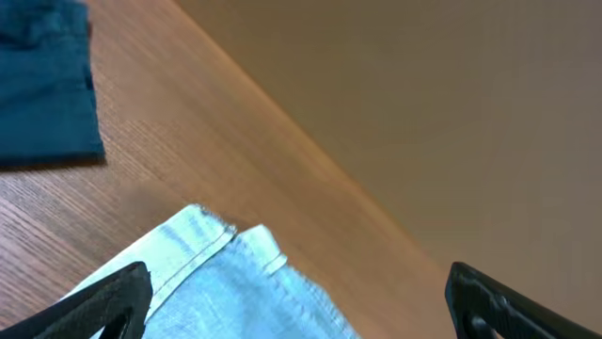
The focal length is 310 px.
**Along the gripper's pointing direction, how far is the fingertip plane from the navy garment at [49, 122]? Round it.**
11 centimetres.

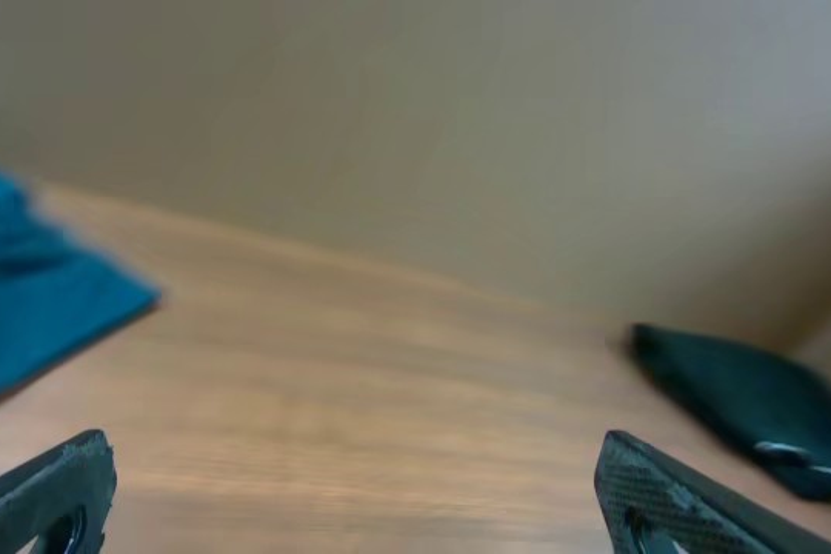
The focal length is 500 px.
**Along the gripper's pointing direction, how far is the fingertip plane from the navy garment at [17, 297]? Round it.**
24 centimetres.

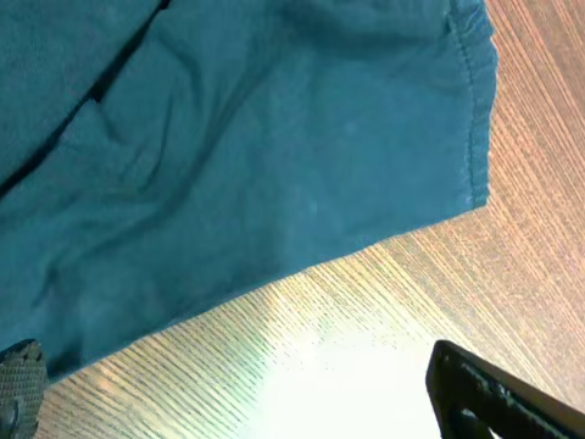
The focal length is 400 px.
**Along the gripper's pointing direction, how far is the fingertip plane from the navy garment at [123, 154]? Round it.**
4 centimetres.

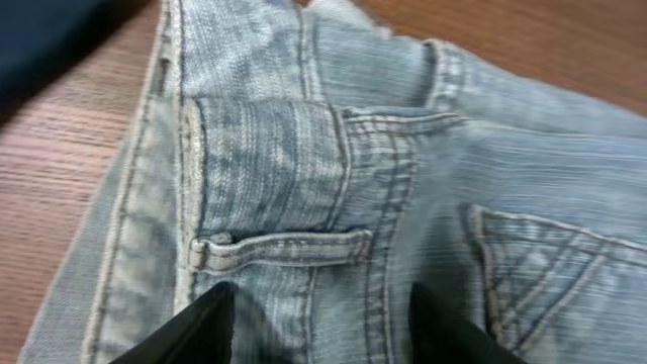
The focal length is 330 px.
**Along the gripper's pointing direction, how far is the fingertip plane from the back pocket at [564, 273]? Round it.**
4 centimetres.

